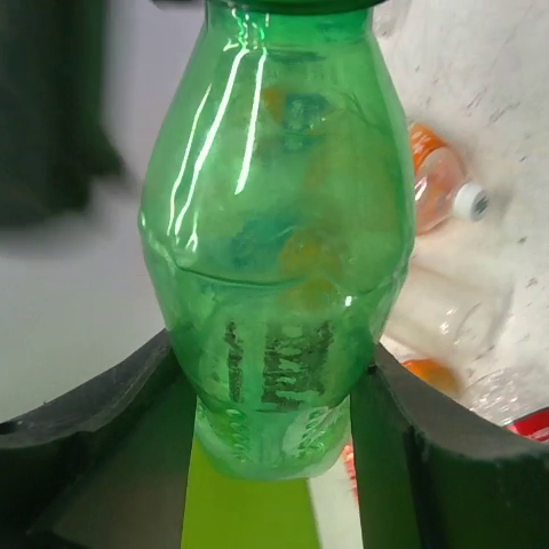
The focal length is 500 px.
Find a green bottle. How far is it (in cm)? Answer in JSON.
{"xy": [276, 208], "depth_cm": 8.9}
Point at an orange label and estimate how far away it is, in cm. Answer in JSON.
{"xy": [428, 142], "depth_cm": 42.8}
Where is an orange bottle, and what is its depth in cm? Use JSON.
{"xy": [451, 195], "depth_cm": 44.9}
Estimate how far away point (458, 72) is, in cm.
48.1
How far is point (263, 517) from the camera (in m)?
0.502
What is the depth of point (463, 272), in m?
0.455
